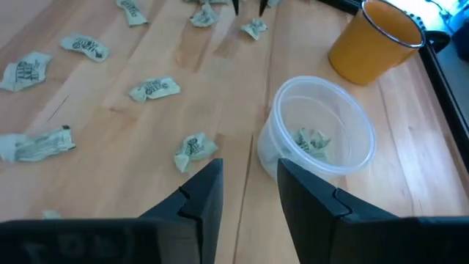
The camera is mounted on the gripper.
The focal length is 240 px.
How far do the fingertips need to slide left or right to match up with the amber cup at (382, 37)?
Right 8 inches
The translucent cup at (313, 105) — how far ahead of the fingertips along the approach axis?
Approx. 7 inches
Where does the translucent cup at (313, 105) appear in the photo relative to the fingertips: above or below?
Above
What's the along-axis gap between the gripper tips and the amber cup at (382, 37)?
Approx. 10 inches
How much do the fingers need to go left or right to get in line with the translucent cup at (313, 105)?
Right 3 inches
